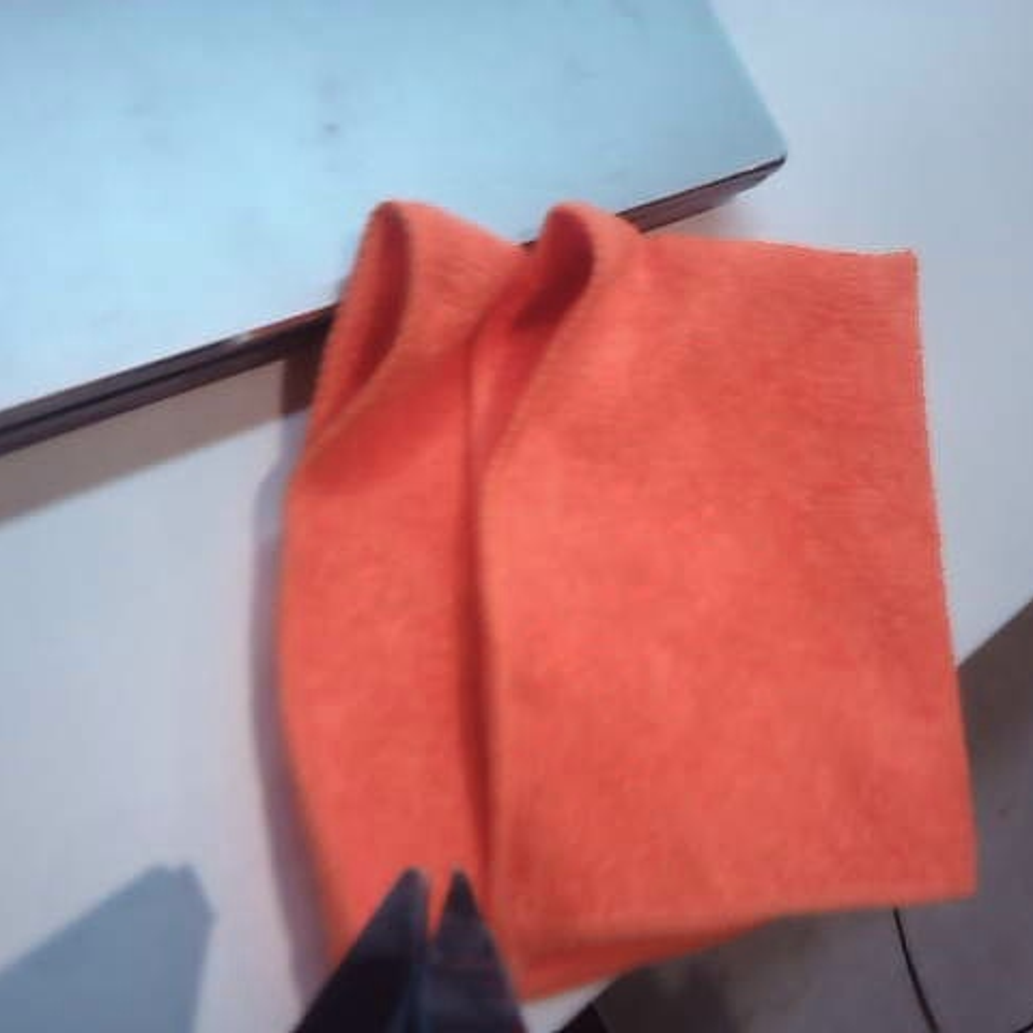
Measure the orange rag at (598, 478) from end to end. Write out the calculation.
True span ≈ 14.8 cm
Opposite edges: (570, 204), (647, 958)
Span in pixels = √((647 − 570)² + (958 − 204)²) = 758 px
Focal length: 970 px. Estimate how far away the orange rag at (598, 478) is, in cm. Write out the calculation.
Distance = focal length × true span / span in pixels = 970 × 14.8 / 758 = 18.9 cm
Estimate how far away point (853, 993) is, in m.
1.098
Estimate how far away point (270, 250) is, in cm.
18.2
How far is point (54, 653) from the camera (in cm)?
16.6
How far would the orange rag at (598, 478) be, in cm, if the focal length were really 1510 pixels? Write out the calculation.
Distance = focal length × true span / span in pixels = 1510 × 14.8 / 758 = 29.5 cm
